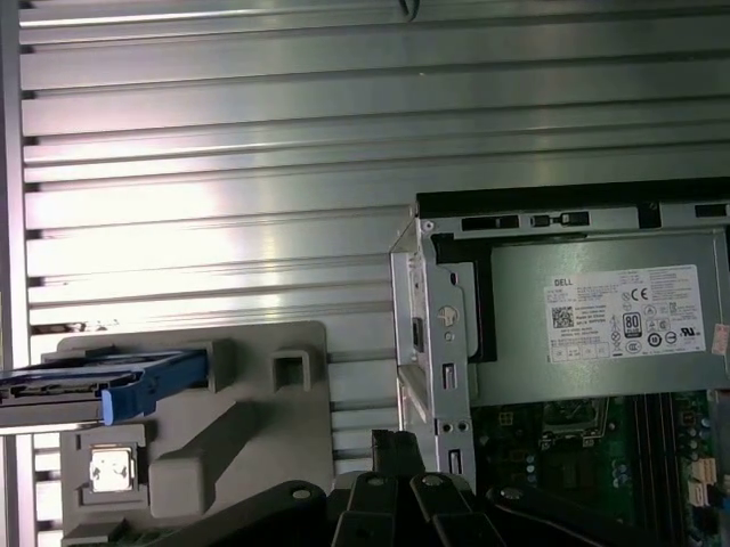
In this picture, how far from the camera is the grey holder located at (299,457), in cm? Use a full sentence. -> The grey holder located at (299,457) sits 36.2 centimeters from the camera.
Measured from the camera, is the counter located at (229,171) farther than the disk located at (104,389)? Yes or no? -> yes
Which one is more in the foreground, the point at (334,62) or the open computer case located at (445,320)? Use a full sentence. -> Depth-wise, of the point at (334,62) and the open computer case located at (445,320), the nearer is the open computer case located at (445,320).
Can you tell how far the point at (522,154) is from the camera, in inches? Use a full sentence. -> In camera coordinates, the point at (522,154) has a depth of 15.1 inches.
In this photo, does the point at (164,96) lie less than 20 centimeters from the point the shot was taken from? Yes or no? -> no
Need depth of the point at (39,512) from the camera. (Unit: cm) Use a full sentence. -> Looking through the camera, the point at (39,512) is about 36.2 centimeters away.
